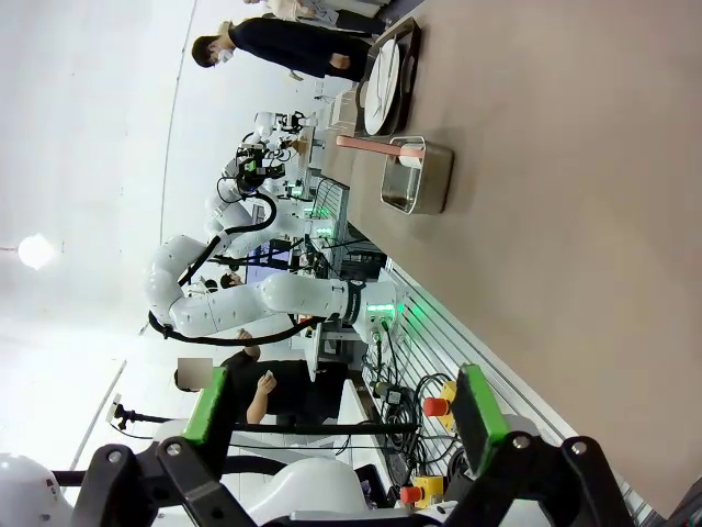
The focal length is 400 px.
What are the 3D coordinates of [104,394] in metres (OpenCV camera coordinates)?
(-2.415, 1.206, 3.223)

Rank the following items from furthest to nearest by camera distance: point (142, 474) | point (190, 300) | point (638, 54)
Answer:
point (190, 300)
point (638, 54)
point (142, 474)

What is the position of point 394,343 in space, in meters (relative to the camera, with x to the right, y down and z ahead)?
(0.121, 0.208, 1.132)

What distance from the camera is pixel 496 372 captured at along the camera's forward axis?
67.3cm

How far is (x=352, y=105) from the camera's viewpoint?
199.2 centimetres

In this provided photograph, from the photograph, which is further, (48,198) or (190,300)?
(48,198)

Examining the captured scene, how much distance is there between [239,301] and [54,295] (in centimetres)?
450.7

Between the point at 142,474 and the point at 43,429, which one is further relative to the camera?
the point at 43,429

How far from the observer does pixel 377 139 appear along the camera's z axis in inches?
39.87

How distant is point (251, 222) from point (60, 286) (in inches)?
165.66

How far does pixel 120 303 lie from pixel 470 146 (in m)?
4.746

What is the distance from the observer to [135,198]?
3.932 m

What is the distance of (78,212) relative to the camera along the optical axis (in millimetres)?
3800

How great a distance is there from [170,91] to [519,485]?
4585 mm

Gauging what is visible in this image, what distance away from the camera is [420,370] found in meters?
0.970

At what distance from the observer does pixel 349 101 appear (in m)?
2.029

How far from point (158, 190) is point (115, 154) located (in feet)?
2.208

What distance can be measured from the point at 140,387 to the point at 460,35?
4045 mm

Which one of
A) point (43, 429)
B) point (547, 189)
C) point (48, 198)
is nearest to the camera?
point (547, 189)

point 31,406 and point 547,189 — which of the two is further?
point 31,406

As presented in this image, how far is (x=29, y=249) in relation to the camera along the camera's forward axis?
326.3cm

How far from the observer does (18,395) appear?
2741 mm

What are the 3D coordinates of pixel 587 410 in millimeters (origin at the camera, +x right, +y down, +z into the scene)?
(214, 127, 303)
